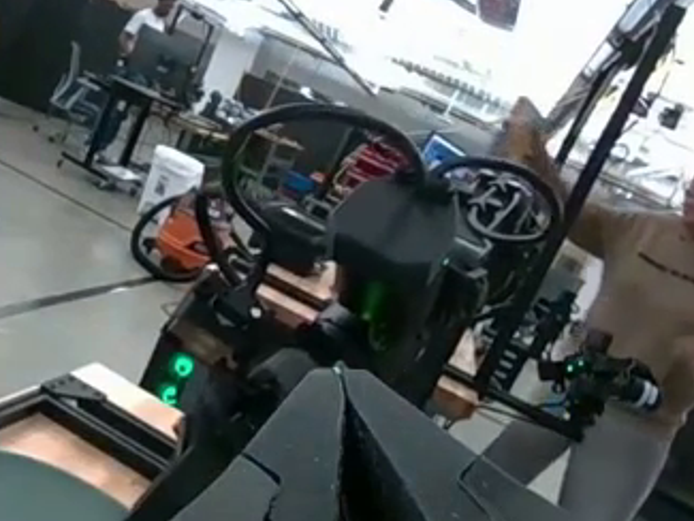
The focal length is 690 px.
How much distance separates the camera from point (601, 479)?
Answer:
Roughly 192.8 cm.
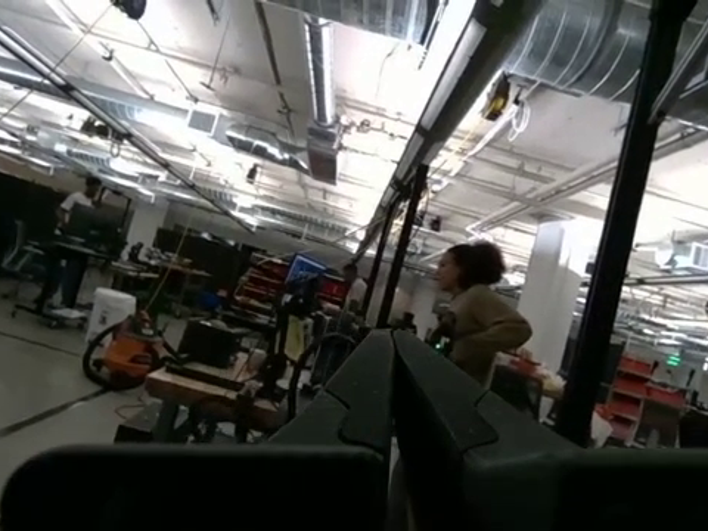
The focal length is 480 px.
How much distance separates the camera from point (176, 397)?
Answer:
Roughly 174.1 cm.
